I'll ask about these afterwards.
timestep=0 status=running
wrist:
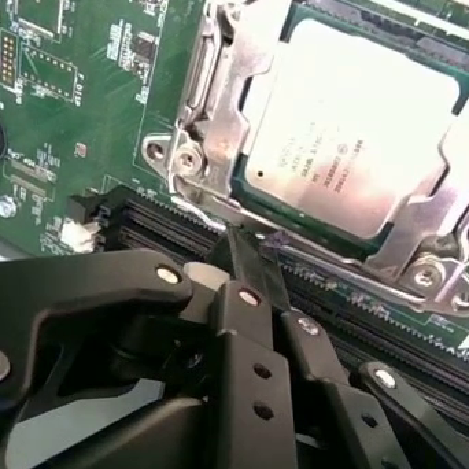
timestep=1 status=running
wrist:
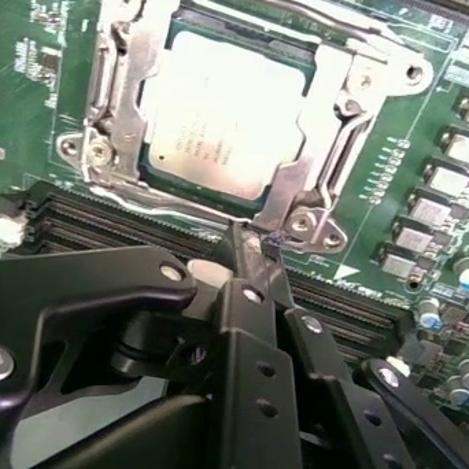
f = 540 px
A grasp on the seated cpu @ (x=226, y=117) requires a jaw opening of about 1.8 inches.
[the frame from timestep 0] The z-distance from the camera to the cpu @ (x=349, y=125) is 4.9 inches.
